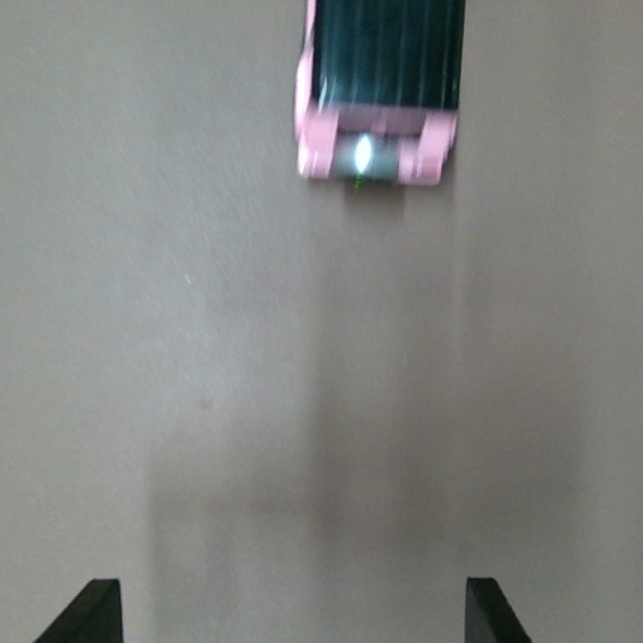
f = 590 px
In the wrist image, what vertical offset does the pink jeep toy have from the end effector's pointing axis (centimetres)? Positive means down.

-15

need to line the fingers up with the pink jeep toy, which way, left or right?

right

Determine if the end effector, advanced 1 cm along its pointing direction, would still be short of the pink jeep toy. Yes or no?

yes

